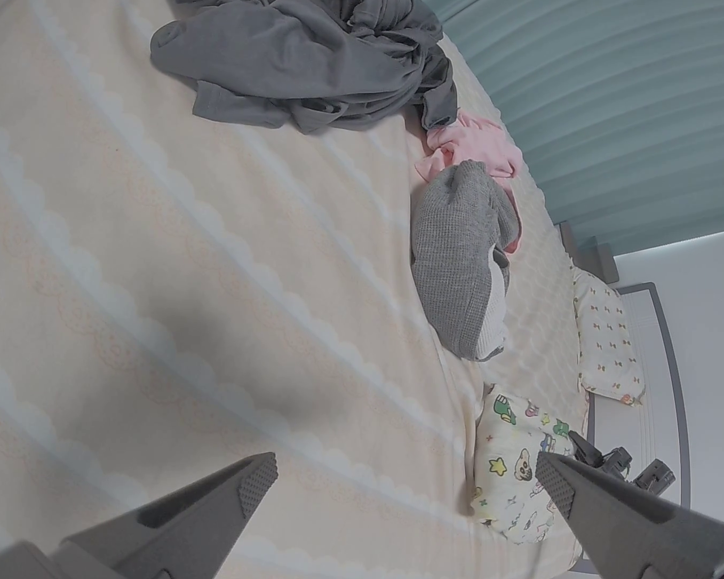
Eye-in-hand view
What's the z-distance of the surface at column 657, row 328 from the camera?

90.0 cm.

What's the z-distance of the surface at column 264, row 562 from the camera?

12.3 cm.

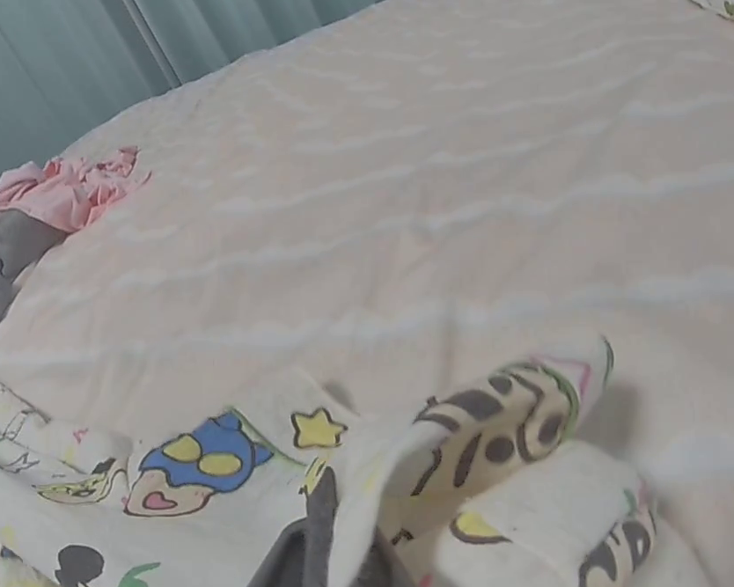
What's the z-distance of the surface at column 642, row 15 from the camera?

41.4 cm.

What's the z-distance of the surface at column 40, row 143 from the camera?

170.8 cm.

